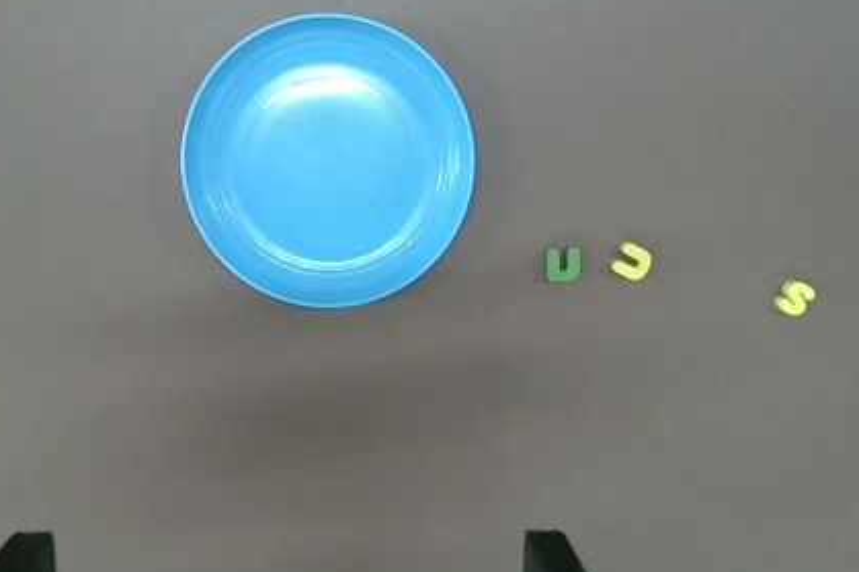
<question>In end-effector terms, how much left/right and up/down until the tool tip points at the blue plate at pixel 329,136?
[a] 0.0 cm to the right, then 10.6 cm up
[b] 0.0 cm to the right, then 10.6 cm down</question>
<answer>a</answer>
<question>How far in front of the tool tip does the blue plate at pixel 329,136 sit along the gripper's axis, ignoring sideways offset?
[a] 23.4 cm
[b] 39.6 cm</question>
<answer>b</answer>
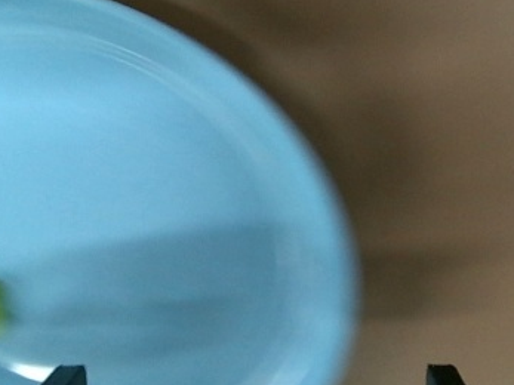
<question>In end-effector terms, how much left/right and up/down until the tool tip points at the blue plate at pixel 21,131?
[a] 7.5 cm to the right, then 7.0 cm down
[b] 7.5 cm to the right, then 7.0 cm up
[c] 7.5 cm to the left, then 7.0 cm up
[d] 7.5 cm to the left, then 7.0 cm down</question>
<answer>c</answer>
<question>How far in front of the tool tip does the blue plate at pixel 21,131 sit along the gripper's axis, ignoring sideways offset?
[a] 3.5 cm
[b] 2.0 cm</question>
<answer>b</answer>
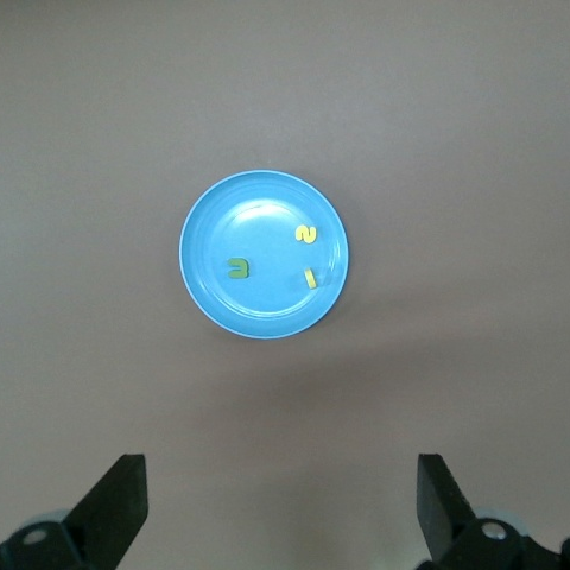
<question>In end-effector terms, how much left/right and up/down until the tool tip points at the blue plate at pixel 263,242?
[a] 5.0 cm to the right, then 8.5 cm up
[b] 5.0 cm to the right, then 8.5 cm down
[c] 5.0 cm to the left, then 8.5 cm up
[d] 5.0 cm to the left, then 8.5 cm down</question>
<answer>c</answer>
<question>How far in front of the tool tip does the blue plate at pixel 263,242 sit along the gripper's axis, ignoring sideways offset?
[a] 21.0 cm
[b] 74.9 cm
[c] 39.7 cm</question>
<answer>c</answer>
